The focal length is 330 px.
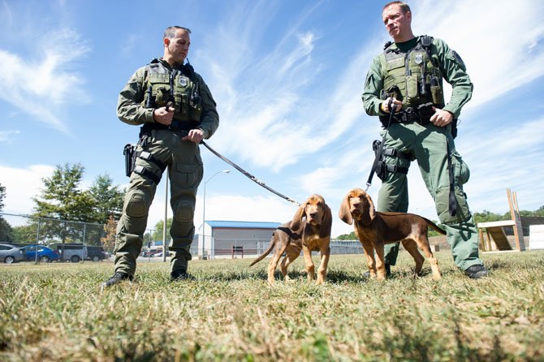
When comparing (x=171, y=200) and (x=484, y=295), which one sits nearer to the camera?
(x=484, y=295)

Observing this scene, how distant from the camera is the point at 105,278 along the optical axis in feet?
14.2

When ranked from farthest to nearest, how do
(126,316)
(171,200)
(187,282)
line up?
(171,200), (187,282), (126,316)

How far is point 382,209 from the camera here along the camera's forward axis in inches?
182

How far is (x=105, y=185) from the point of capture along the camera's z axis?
47.8 m

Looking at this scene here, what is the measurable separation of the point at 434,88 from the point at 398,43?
0.88 metres

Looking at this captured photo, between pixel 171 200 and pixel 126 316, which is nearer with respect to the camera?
pixel 126 316

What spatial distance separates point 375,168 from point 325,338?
3286mm

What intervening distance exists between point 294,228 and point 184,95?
2.23 m

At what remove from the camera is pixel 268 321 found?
6.00ft

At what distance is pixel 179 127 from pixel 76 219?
43.1 m

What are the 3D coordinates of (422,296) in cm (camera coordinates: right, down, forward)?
(105, 81, 232)

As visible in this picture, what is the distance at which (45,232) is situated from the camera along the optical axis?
18.0 metres

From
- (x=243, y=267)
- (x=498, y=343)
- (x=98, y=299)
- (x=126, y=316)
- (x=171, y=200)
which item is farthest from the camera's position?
(x=243, y=267)

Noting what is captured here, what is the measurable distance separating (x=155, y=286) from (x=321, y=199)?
6.92 feet

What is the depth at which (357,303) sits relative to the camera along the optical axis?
2.25 meters

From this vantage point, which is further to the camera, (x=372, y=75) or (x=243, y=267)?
(x=243, y=267)

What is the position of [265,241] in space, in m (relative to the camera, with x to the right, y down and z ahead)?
(-0.86, 7.52, 41.25)

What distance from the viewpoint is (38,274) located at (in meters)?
5.78

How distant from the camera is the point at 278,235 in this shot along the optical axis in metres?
4.71

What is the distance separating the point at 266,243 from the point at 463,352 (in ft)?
131

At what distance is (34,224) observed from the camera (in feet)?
56.8

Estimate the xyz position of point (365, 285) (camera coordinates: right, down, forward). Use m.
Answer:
(0.90, 1.00, 3.19)
